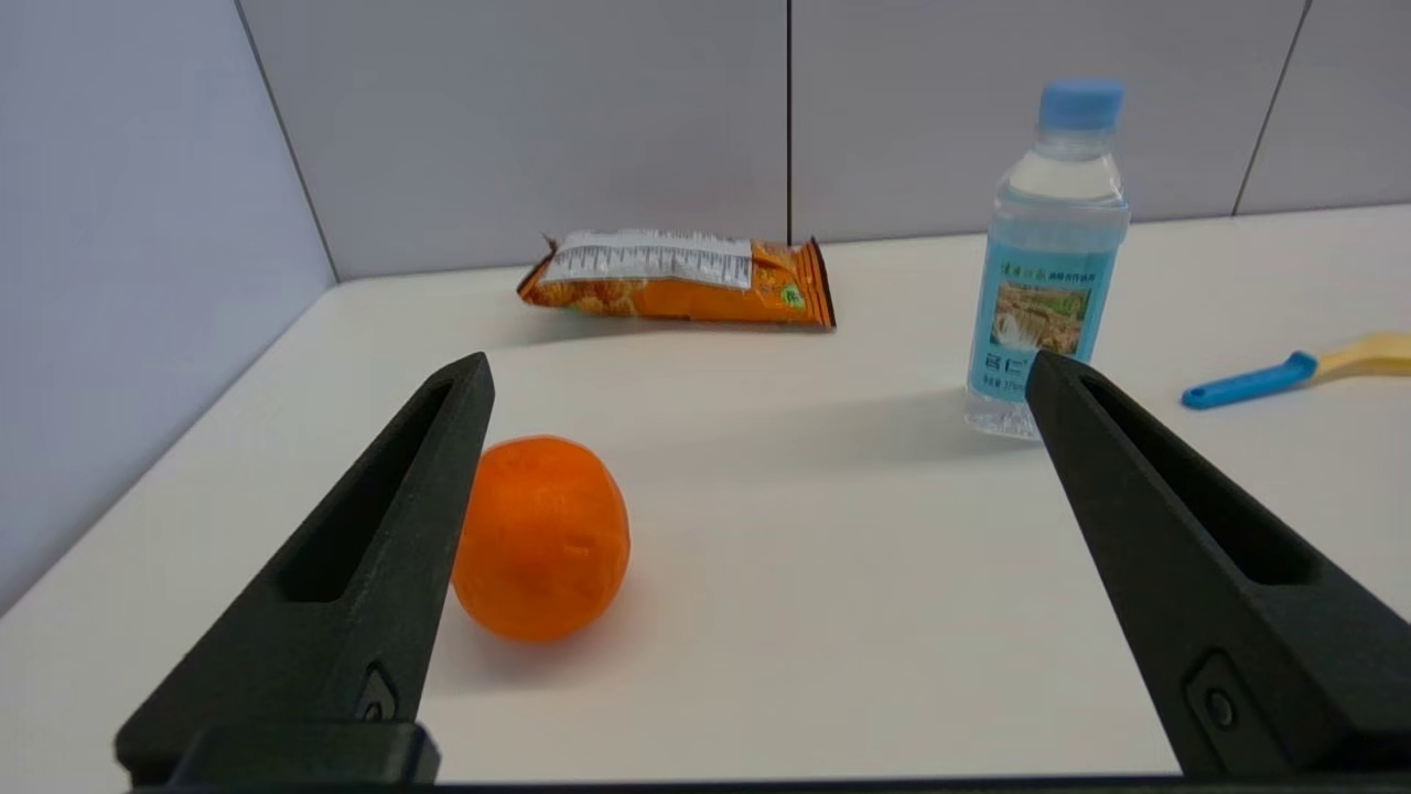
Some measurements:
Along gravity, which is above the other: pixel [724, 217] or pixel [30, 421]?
pixel [30, 421]
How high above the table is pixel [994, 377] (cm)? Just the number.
3.6
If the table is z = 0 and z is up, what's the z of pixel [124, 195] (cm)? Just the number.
13.3
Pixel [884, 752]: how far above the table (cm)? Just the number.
0.0
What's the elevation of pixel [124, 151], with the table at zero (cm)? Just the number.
15.4
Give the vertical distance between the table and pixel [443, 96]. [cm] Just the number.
14.4
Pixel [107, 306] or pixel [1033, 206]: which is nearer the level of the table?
pixel [107, 306]
